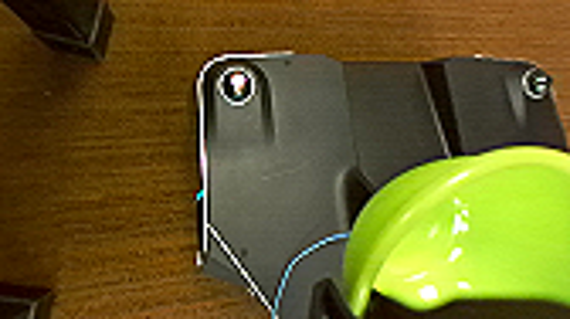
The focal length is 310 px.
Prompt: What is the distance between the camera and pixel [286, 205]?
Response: 42.8 cm

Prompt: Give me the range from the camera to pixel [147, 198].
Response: 50.4 cm

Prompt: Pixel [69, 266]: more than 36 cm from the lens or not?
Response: yes

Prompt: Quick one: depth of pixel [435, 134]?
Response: 54.5 cm

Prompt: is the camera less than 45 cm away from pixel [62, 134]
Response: no

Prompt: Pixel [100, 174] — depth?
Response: 55.3 cm

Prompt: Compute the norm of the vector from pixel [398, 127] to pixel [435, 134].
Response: 7.2 cm

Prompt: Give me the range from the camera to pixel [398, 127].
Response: 53.4 cm

